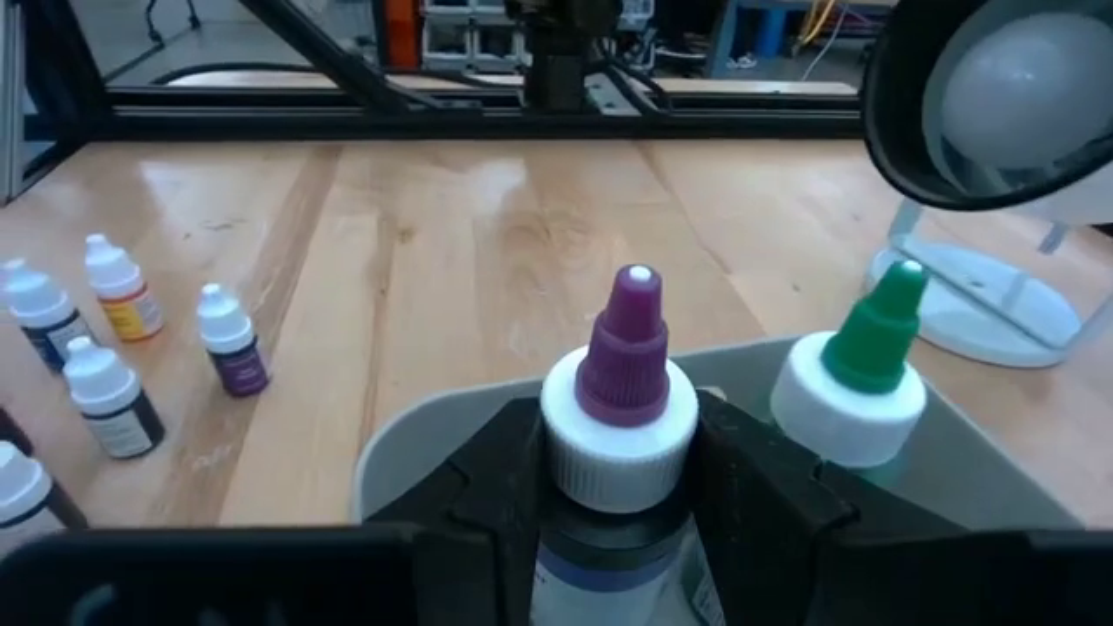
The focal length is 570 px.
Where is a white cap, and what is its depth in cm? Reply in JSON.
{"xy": [221, 319], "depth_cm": 21.0}
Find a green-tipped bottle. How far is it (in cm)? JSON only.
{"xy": [847, 400], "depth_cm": 10.9}
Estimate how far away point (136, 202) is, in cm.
35.2
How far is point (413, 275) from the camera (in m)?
0.307
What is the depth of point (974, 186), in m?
0.233
